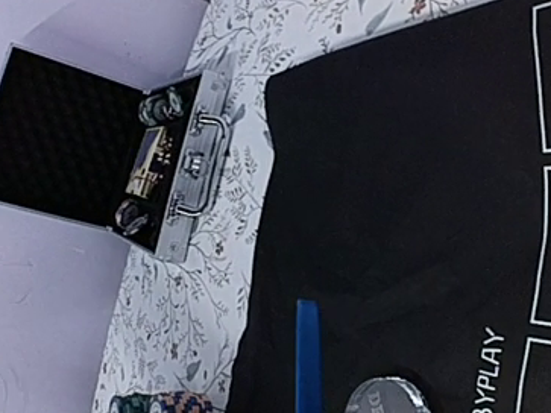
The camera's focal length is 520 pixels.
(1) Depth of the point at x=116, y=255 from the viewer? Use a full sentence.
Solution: The estimated depth of the point at x=116, y=255 from the camera is 765 mm.
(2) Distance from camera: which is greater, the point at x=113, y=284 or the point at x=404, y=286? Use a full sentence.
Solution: Depth comparison of the point at x=113, y=284 and the point at x=404, y=286: the farther is the point at x=113, y=284.
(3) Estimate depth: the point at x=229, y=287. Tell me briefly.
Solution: The depth at the point at x=229, y=287 is 445 mm.
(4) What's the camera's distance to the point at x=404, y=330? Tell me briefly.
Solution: The depth at the point at x=404, y=330 is 268 mm.
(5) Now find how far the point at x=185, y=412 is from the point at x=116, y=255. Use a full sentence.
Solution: The estimated distance from the point at x=185, y=412 to the point at x=116, y=255 is 406 mm.
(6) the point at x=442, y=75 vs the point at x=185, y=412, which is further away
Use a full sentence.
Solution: Looking at the point at x=442, y=75 and the point at x=185, y=412, the one further back is the point at x=185, y=412.
